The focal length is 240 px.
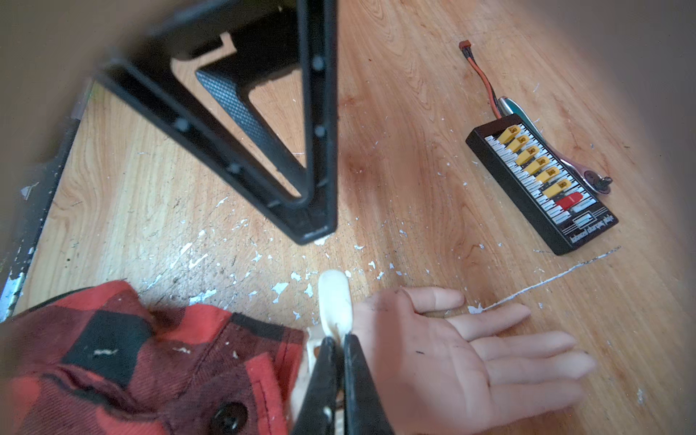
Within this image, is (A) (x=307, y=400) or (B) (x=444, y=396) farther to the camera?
(B) (x=444, y=396)

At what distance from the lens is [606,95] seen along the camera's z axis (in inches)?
13.65

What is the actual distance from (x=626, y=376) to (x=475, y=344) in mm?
136

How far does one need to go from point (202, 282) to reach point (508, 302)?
0.836 feet

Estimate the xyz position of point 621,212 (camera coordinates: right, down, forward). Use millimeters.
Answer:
(300, 0, 259)

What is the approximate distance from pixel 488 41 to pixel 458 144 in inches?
8.86

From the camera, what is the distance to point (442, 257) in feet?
0.724

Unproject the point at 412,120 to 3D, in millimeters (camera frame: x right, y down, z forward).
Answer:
(87, -103, 294)

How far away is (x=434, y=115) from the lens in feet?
0.987

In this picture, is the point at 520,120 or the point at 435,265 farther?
the point at 520,120

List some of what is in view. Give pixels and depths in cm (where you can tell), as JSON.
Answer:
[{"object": "cream-beige watch strap", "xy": [336, 298]}, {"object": "black connector board", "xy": [542, 183], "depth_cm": 24.4}]

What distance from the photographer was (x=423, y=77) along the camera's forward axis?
332mm

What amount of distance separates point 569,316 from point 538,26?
458 mm

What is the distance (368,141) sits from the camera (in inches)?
10.80

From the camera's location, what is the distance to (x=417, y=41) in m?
0.368

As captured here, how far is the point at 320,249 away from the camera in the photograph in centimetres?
21.5

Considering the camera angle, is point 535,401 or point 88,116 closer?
point 535,401

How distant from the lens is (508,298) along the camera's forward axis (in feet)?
0.686
